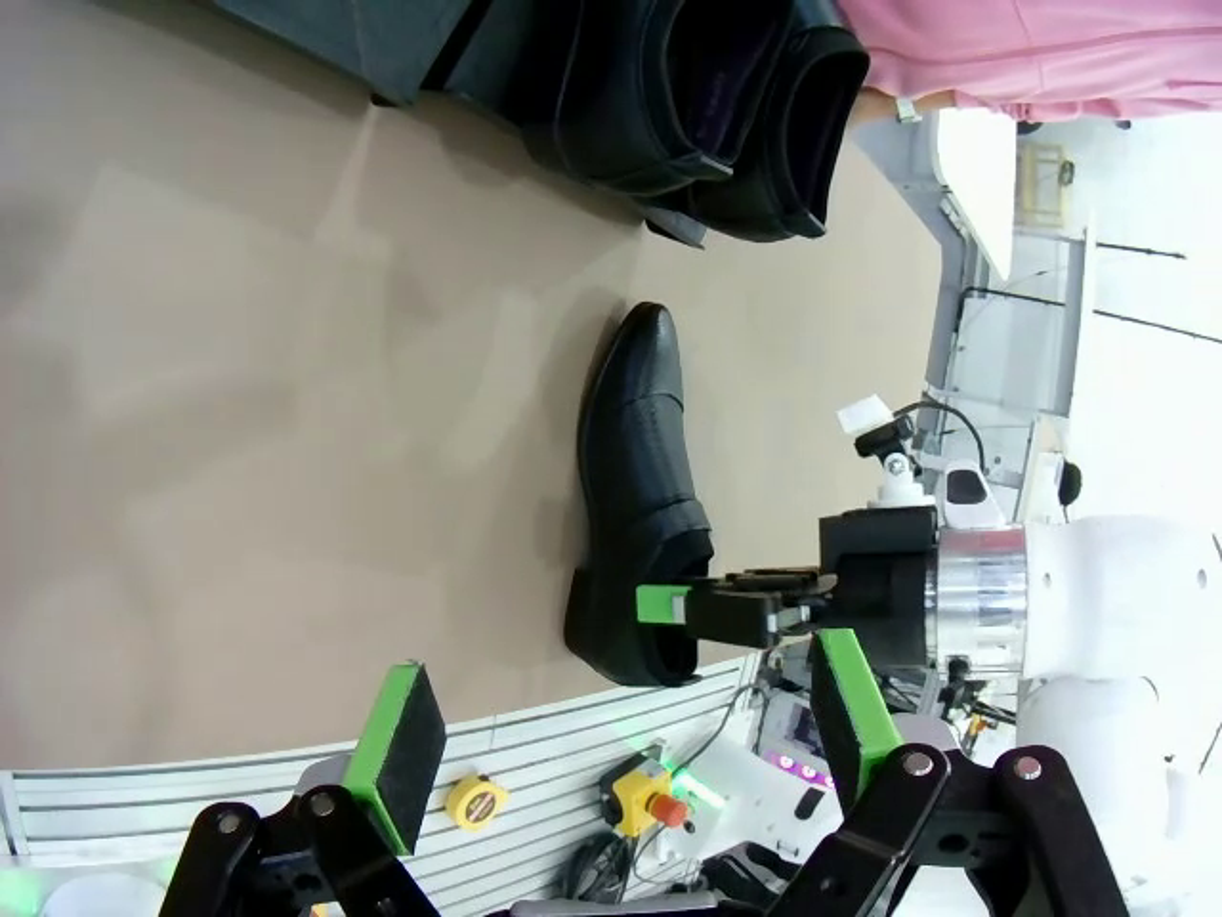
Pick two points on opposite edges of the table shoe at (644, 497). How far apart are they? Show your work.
Real size ~ 27.1 cm
Opposite edges: (631, 683), (658, 304)
Apparent size = sqrt((658 - 631)**2 + (683 - 304)**2) = 380 px
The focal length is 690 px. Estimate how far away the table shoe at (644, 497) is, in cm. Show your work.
Distance = focal length * real size / apparent size = 690 * 27.1 / 380 = 49.2 cm
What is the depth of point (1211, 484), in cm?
263.8
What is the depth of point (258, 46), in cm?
26.4
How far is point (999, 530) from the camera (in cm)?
33.0
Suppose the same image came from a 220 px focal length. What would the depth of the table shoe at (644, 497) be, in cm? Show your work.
Distance = focal length * real size / apparent size = 220 * 27.1 / 380 = 15.7 cm
